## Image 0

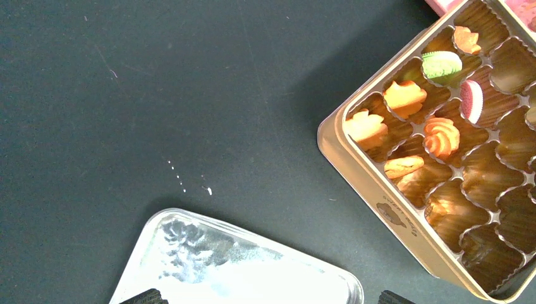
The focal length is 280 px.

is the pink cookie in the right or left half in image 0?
Right
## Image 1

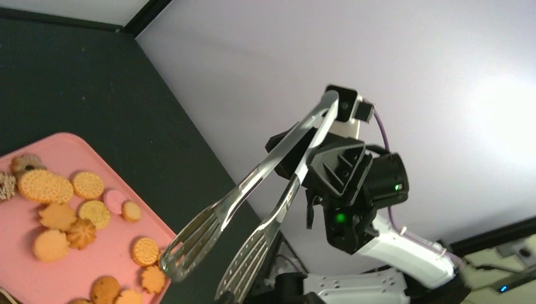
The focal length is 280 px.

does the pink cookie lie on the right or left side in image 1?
Left
